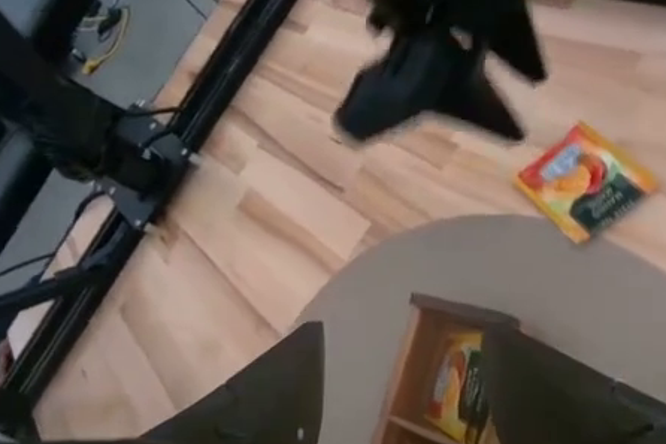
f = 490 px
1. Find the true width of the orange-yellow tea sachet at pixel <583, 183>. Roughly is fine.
Roughly 66 mm.
